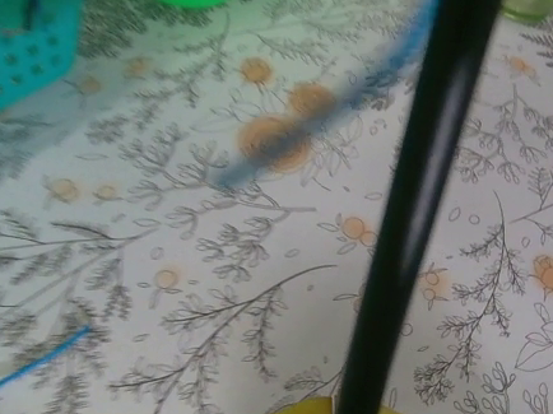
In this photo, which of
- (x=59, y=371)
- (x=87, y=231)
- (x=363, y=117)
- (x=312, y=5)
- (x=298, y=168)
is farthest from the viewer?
(x=312, y=5)

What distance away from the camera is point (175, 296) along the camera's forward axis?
0.721ft

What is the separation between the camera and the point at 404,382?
20.8 cm

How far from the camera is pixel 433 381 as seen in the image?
0.209 m

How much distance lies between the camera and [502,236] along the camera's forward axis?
10.11 inches

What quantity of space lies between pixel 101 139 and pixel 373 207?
0.471 feet

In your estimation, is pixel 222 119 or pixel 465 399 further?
pixel 222 119

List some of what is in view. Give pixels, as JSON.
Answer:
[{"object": "blue cable", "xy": [334, 99]}, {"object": "black cable", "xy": [423, 189]}]

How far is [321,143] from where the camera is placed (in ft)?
0.915

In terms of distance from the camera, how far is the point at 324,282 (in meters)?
0.231

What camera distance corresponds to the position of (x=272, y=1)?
34.4cm

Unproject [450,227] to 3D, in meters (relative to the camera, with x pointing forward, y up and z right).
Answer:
(0.256, -0.011, 0.093)

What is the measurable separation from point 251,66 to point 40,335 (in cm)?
18.7

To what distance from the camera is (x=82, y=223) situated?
235 mm

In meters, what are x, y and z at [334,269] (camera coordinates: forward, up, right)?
(0.235, -0.030, 0.028)

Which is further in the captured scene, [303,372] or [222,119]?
[222,119]

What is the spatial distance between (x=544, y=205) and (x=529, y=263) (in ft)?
0.144

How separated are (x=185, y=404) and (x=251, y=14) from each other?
0.808 ft
